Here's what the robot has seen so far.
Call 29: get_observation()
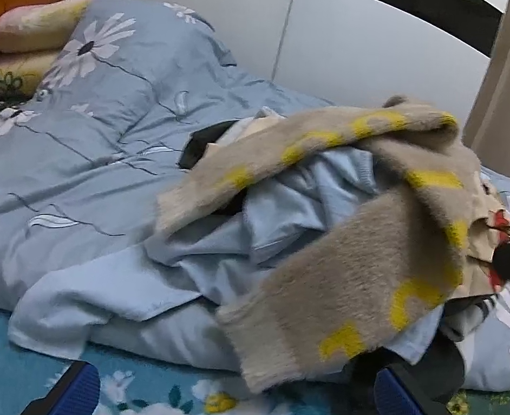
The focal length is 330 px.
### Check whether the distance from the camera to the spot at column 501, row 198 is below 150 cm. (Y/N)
Y

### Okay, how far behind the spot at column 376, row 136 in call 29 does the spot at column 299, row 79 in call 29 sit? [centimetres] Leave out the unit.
118.3

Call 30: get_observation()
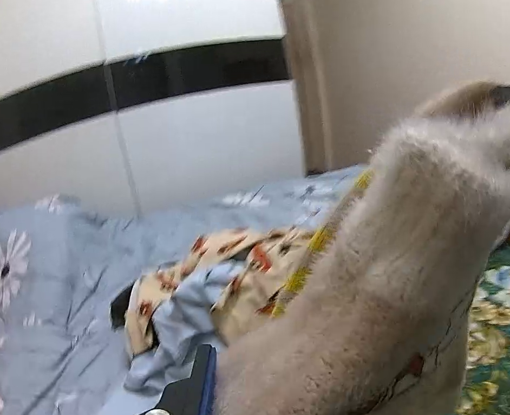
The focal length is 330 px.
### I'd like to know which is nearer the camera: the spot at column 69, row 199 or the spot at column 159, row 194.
spot at column 69, row 199

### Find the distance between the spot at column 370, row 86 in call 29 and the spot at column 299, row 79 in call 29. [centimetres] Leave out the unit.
34.0

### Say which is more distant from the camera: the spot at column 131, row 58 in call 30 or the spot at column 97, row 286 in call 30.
spot at column 131, row 58 in call 30

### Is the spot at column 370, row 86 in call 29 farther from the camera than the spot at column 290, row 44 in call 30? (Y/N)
N

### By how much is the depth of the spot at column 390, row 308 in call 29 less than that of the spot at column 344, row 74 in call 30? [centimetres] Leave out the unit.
275.7

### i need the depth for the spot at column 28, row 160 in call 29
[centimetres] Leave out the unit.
39.9

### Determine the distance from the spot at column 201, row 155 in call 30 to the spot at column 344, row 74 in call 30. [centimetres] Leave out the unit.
196.9

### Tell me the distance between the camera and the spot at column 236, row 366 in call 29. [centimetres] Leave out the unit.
28.5

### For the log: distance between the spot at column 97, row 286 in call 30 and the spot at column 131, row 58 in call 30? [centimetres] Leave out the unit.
118.8

